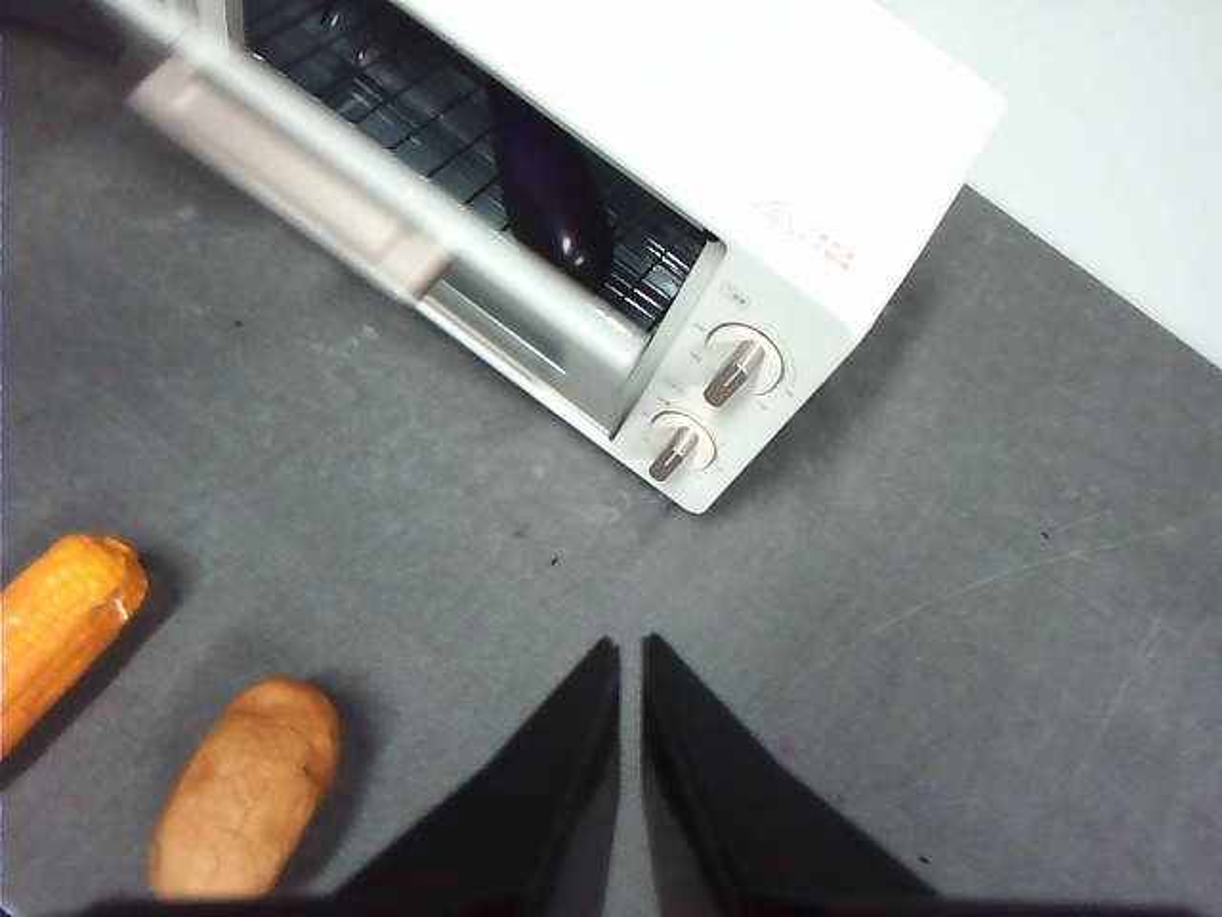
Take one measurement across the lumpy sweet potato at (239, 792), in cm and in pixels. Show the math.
Real span ≈ 5.0 cm
Opposite edges: (188, 763), (303, 830)
Span in the image = sqrt((303 - 188)^2 + (830 - 763)^2) = 133 px
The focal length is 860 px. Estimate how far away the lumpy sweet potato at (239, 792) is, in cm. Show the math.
Distance = focal length * real span / span in the image = 860 * 5.0 / 133 = 32.3 cm
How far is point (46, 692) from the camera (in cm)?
33.4
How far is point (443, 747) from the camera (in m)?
0.405
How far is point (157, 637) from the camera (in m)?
0.386
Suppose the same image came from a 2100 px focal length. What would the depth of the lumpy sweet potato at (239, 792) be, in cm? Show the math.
Distance = focal length * real span / span in the image = 2100 * 5.0 / 133 = 78.9 cm
